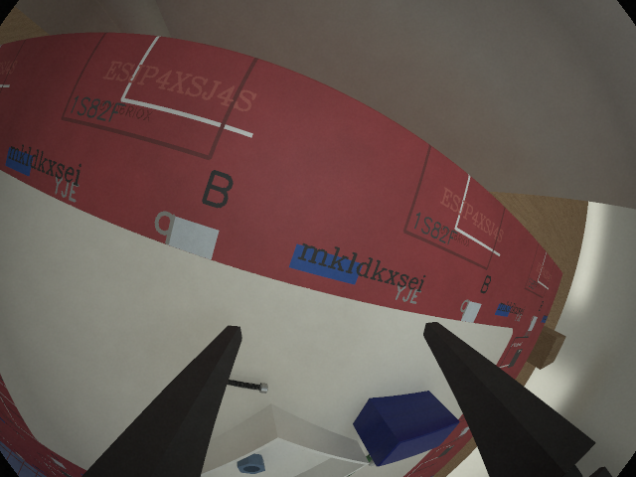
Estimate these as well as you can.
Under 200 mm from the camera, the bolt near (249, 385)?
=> yes
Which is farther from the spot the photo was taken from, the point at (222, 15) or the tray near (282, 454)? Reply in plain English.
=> The point at (222, 15) sits farther back.
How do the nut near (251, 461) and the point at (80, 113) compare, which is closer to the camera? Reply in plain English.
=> The point at (80, 113) is in front.
